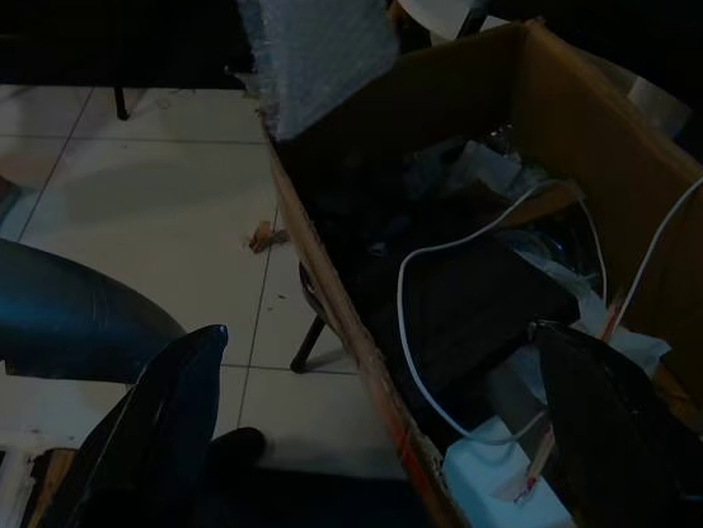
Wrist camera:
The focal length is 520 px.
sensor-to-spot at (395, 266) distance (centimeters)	43.7
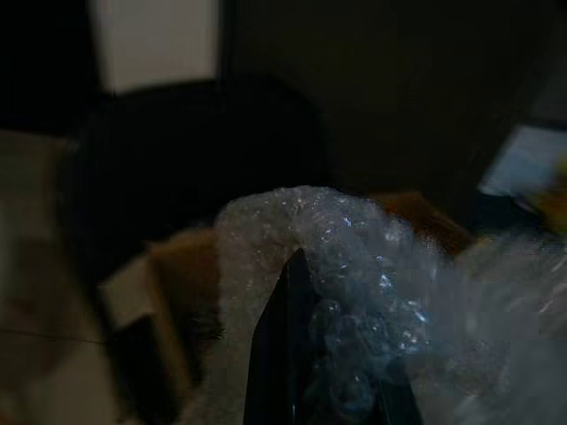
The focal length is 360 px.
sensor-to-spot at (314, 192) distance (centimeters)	11.9
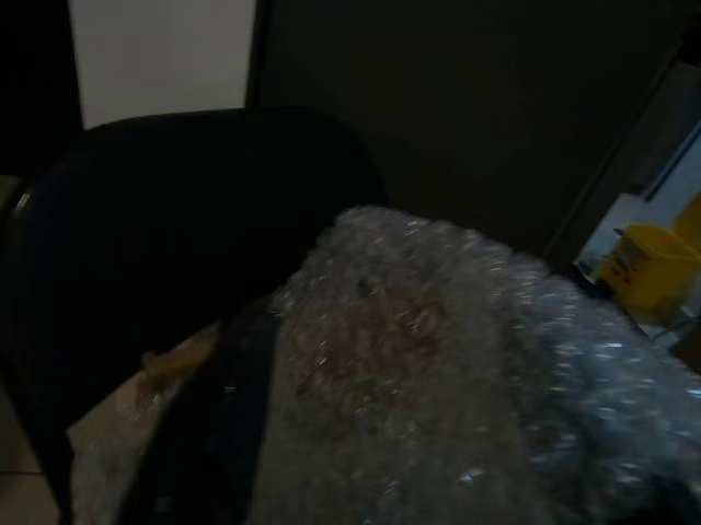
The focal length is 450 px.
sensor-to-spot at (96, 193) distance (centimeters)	32.0
